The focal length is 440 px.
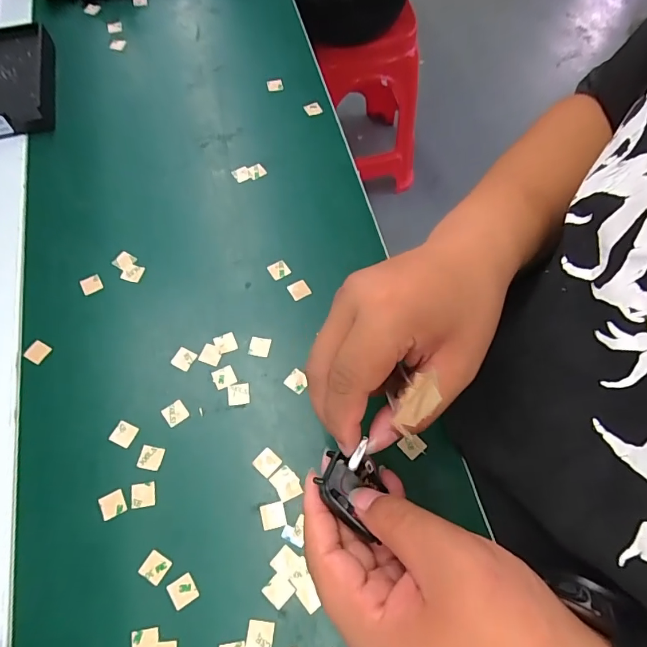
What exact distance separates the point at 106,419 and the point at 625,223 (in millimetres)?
338

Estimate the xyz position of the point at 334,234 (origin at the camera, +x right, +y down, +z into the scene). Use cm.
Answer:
(0.9, -7.6, 38.7)

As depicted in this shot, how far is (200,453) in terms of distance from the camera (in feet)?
0.969

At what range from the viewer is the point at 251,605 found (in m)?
0.252

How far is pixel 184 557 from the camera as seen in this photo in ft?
0.867

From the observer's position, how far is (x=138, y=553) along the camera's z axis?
0.264m

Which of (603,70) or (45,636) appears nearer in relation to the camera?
(45,636)

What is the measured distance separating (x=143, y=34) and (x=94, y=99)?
4.73 inches

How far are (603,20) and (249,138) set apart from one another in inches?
82.40

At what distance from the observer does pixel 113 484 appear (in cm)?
28.5

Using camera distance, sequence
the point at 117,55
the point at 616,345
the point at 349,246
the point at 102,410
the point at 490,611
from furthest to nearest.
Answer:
the point at 117,55, the point at 349,246, the point at 102,410, the point at 616,345, the point at 490,611

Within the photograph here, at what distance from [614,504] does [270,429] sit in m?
0.203

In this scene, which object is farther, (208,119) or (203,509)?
(208,119)

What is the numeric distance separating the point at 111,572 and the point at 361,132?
59.96 inches

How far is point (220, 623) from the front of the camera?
0.247 metres

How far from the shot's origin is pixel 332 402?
209 millimetres

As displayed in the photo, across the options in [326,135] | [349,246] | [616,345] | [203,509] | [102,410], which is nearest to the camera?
[616,345]

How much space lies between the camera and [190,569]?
0.261m

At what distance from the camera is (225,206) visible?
40.0 centimetres

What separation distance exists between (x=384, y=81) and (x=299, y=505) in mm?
1106

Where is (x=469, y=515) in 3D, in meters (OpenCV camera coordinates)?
(0.095, 0.125, 0.276)

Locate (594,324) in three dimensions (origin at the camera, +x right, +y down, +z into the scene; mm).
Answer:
(147, 2, 239)
